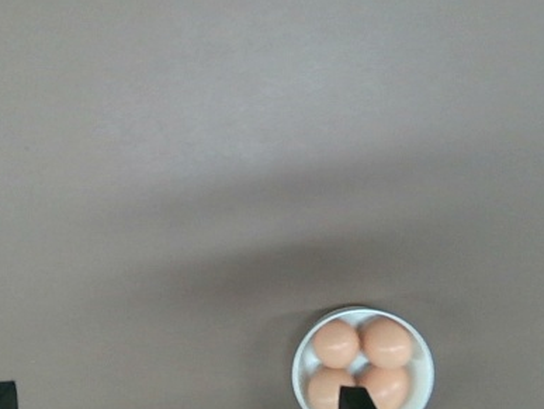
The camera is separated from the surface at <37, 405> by 53.1 cm.
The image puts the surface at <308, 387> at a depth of 49.2 cm.
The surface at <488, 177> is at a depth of 51.1 cm.
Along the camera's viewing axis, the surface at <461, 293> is 52.3 cm out.
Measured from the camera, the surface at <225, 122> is 50.0 cm away.
